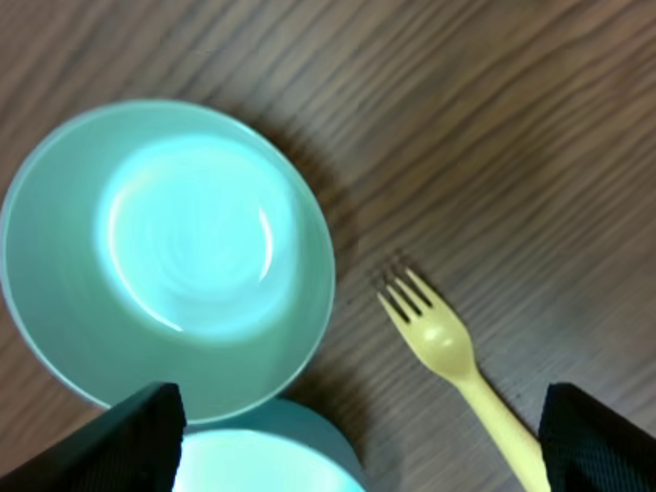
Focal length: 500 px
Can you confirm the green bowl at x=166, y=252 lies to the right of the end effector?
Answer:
No
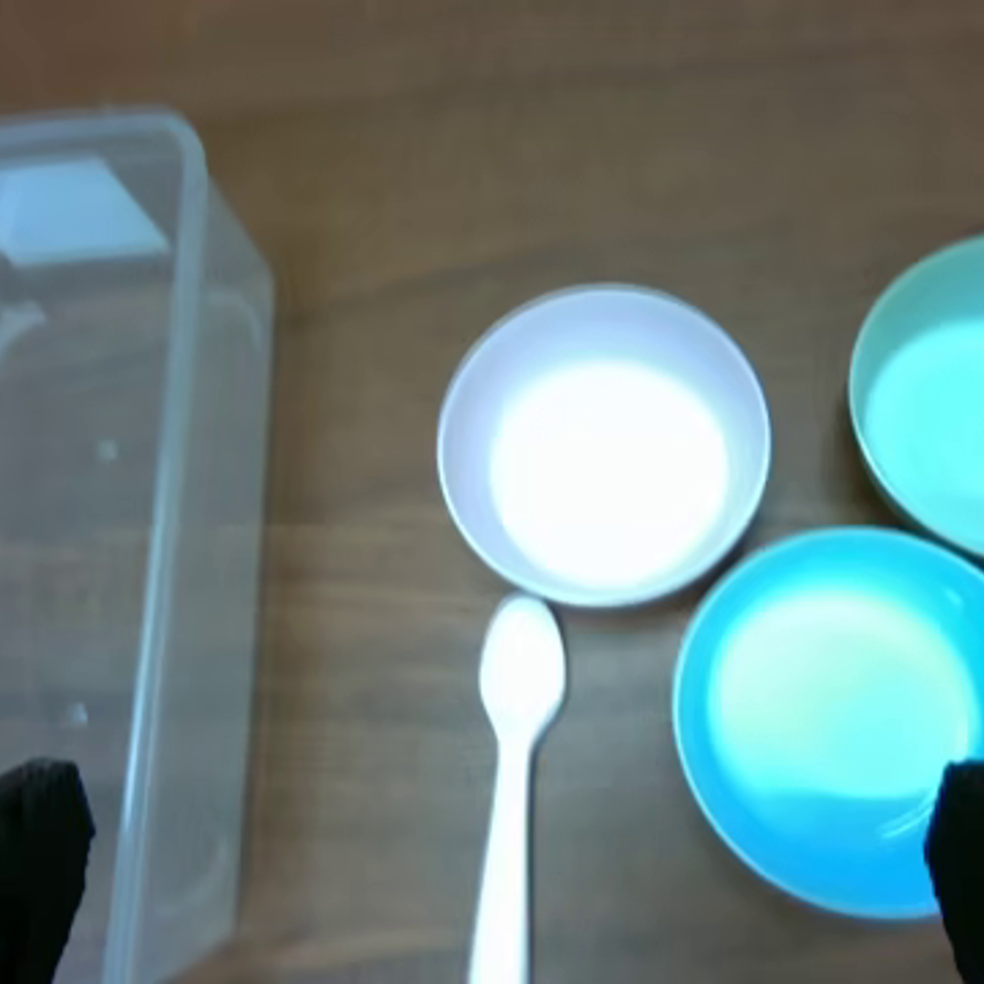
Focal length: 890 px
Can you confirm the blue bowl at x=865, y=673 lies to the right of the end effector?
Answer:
Yes
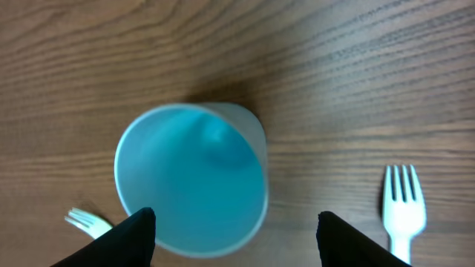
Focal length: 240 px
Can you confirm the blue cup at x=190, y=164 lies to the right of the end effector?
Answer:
No
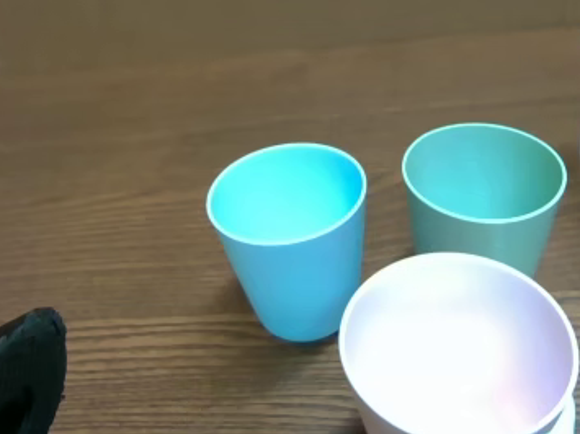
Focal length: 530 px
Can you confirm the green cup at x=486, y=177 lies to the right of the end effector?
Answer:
Yes
